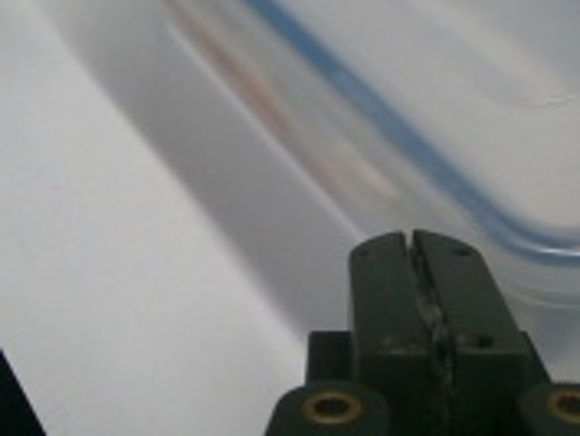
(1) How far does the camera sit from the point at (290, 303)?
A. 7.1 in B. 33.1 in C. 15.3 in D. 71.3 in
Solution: A
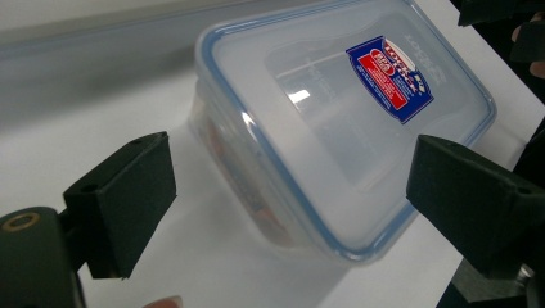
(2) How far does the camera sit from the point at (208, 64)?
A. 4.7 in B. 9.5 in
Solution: A
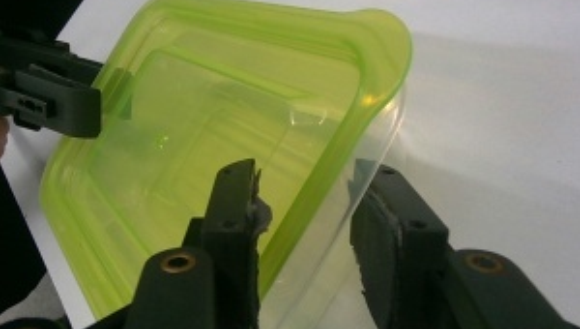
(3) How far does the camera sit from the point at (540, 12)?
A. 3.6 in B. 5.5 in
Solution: B
